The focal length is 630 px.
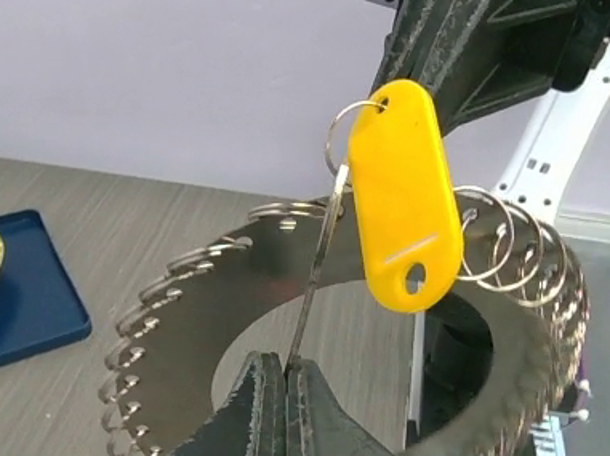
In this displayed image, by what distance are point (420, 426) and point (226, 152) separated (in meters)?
0.437

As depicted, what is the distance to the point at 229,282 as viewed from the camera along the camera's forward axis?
0.167 metres

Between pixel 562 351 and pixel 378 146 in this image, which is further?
pixel 562 351

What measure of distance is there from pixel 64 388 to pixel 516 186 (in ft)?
1.311

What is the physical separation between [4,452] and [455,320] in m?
0.364

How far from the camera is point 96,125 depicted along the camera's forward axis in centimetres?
81.7

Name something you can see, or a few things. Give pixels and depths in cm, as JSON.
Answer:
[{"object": "yellow tag", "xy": [399, 197], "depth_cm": 12.3}]

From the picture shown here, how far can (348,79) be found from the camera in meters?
0.723

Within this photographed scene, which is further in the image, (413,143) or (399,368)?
(399,368)

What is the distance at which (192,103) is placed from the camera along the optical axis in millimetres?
775

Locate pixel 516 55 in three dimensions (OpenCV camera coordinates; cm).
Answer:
(6.1, -5.0, 18.9)

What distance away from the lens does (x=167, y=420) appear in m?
0.176

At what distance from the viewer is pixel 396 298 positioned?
11.8 cm

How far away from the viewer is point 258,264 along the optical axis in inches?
6.49

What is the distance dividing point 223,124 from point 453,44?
65.9 cm

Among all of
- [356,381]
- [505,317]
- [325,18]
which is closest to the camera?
[505,317]

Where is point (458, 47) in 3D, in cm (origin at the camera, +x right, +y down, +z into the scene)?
(3.3, -3.9, 14.1)

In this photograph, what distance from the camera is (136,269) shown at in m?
0.653
